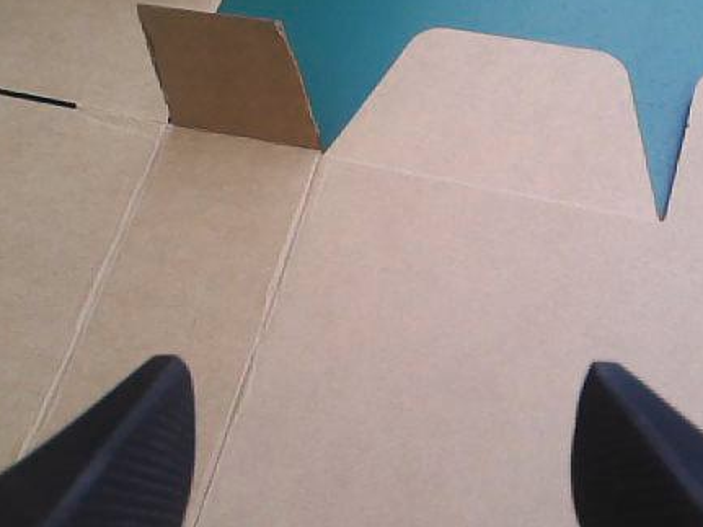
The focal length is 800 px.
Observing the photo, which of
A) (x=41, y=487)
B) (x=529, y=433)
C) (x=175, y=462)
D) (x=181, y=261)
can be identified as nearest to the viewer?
(x=41, y=487)

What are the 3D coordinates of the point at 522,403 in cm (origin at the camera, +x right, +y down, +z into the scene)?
(8.1, 6.6, 38.3)

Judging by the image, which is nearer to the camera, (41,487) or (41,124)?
(41,487)

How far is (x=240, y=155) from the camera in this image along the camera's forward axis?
1.493ft

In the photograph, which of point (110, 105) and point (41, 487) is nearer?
point (41, 487)

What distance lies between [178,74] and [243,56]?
4.8cm

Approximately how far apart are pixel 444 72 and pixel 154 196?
0.18 meters

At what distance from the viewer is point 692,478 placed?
0.09 meters

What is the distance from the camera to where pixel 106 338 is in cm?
42.8

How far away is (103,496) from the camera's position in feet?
0.29

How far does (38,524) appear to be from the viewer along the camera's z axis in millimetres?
78

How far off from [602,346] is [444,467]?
0.09 meters

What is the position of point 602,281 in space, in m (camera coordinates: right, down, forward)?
(0.124, 0.009, 0.398)

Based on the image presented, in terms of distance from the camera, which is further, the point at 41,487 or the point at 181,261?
the point at 181,261

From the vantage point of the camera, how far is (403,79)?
0.46 meters

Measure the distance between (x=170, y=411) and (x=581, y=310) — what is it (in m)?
0.32

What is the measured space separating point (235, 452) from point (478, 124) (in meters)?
0.21

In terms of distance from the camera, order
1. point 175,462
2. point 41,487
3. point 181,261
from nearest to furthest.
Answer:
point 41,487, point 175,462, point 181,261

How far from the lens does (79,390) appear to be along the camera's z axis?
42.1 cm

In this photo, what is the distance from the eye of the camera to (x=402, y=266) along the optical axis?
41.7cm

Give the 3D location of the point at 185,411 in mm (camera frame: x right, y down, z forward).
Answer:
(-24, 21, 118)

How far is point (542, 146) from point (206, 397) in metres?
0.22

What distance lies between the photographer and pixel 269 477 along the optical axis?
390mm
